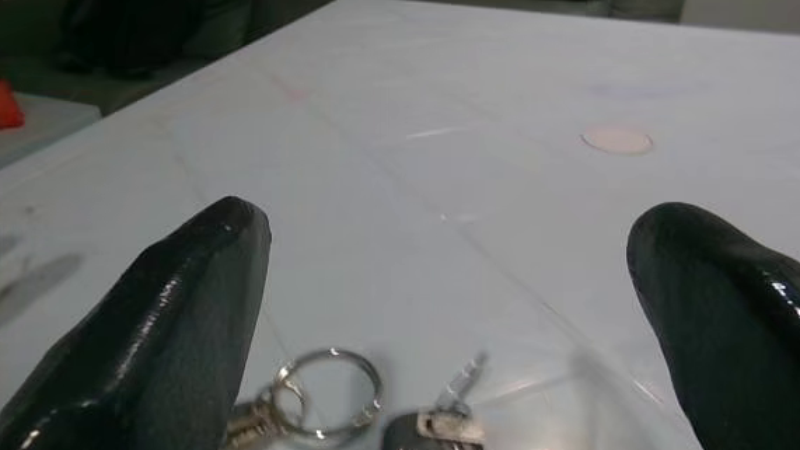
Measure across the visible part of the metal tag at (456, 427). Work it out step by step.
Physical size: about 2.1 cm
Opposite edges: (418, 422), (482, 431)
Size in the image = sqrt((482 - 418)^2 + (431 - 422)^2) = 65 px
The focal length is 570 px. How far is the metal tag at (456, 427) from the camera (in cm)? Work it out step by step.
Depth = focal length * physical size / size in the image = 570 * 2.1 / 65 = 18.4 cm
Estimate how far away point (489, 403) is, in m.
0.20
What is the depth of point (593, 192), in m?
0.34
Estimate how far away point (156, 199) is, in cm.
32.5
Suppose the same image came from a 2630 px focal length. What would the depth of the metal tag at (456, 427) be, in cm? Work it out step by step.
Depth = focal length * physical size / size in the image = 2630 * 2.1 / 65 = 85.0 cm
